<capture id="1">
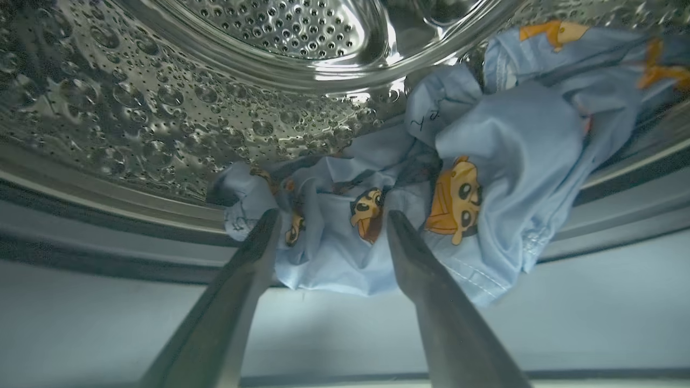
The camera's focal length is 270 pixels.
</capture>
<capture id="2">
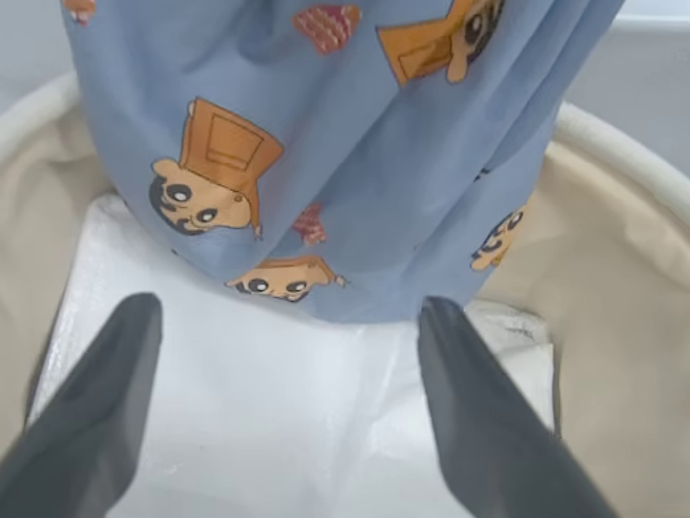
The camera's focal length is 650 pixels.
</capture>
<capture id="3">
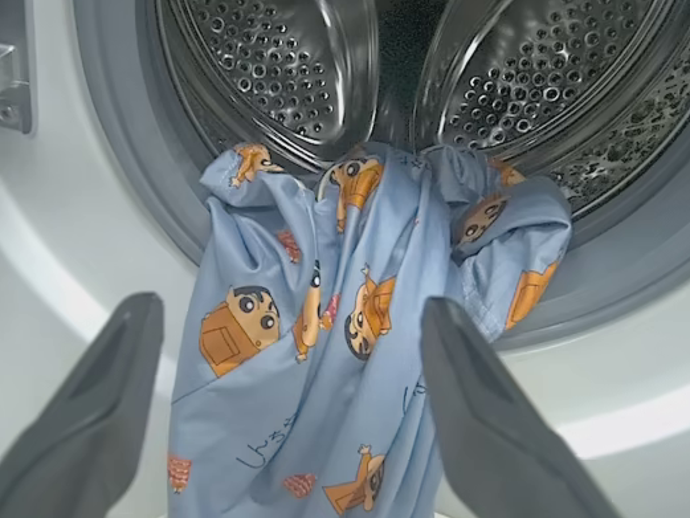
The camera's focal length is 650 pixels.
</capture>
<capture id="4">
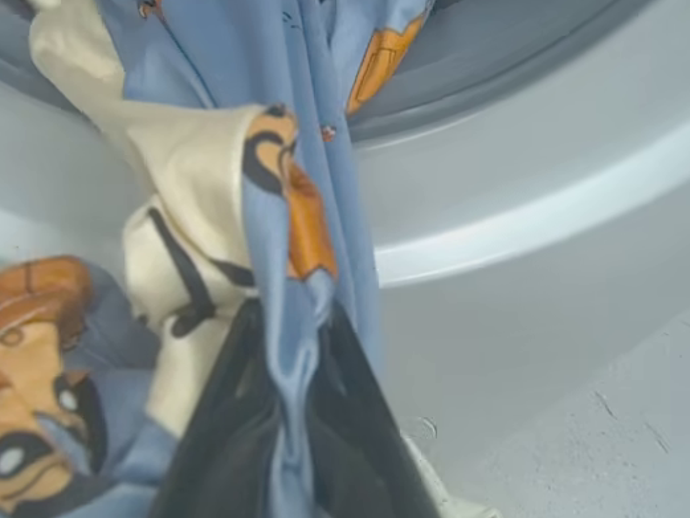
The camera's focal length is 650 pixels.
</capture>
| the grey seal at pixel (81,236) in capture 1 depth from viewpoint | 13cm |
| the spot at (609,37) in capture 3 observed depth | 61cm |
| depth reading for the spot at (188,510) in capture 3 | 36cm |
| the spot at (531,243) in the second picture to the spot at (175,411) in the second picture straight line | 18cm |
